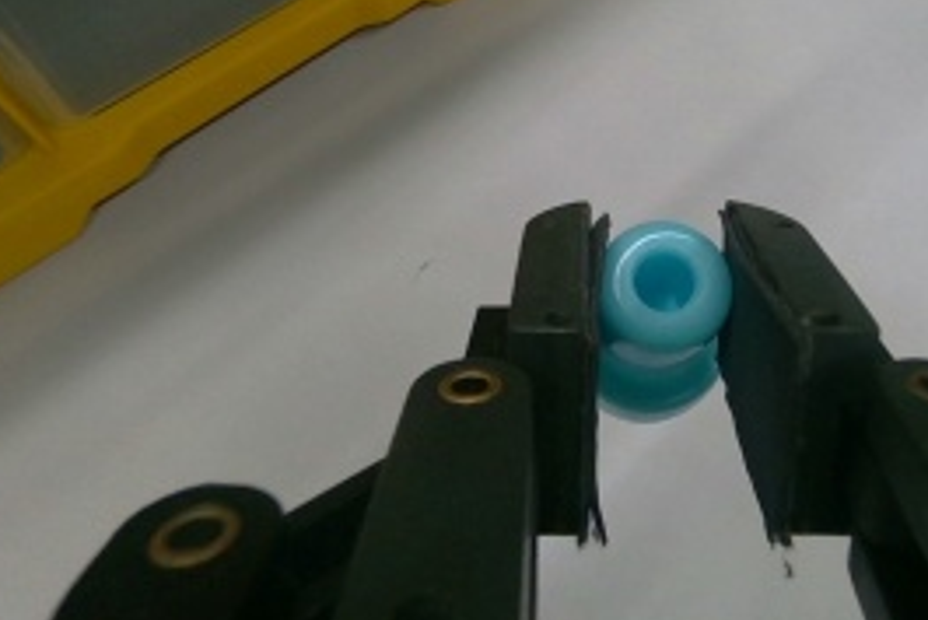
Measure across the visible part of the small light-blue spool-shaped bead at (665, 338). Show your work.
Physical size ≈ 2.6 cm
Edges: (665, 222), (665, 418)
Apparent size = 418 - 222 = 196 px
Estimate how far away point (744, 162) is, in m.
0.249
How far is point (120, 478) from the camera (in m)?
0.196
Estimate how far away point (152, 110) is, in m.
0.224
